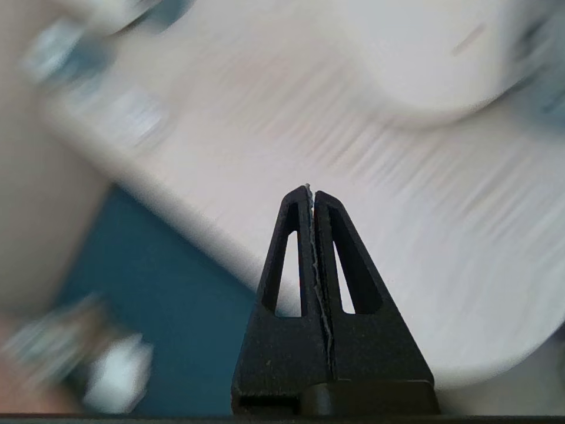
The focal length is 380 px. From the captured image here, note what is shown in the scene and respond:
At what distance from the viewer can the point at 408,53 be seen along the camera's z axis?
351 mm

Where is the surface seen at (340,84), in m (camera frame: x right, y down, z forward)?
(0.081, -0.181, 0.547)

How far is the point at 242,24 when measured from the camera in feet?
2.264

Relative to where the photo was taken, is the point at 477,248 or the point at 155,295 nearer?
the point at 477,248

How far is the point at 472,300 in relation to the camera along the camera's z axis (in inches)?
15.29

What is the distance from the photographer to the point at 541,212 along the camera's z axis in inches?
15.16

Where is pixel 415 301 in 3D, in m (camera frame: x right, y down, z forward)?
(0.142, 0.096, 0.413)

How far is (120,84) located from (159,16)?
0.164m

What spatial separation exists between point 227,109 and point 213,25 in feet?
0.676

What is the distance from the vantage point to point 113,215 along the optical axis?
1177 millimetres

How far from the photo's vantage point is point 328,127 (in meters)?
0.536

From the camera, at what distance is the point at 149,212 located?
109.5 centimetres

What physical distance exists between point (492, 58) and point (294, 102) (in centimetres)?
28.3

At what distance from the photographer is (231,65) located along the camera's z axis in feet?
2.204

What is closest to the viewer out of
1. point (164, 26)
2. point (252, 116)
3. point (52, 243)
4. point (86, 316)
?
point (252, 116)

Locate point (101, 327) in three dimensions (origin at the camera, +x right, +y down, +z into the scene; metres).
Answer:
(-0.471, 0.300, 0.976)

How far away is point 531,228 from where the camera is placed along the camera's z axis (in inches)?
15.16

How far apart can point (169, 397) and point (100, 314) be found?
311mm

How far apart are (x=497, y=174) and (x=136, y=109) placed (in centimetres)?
55.1

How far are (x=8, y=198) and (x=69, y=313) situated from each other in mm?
380

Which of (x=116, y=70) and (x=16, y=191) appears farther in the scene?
(x=16, y=191)

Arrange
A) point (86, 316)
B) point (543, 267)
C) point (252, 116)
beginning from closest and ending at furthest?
point (543, 267) → point (252, 116) → point (86, 316)
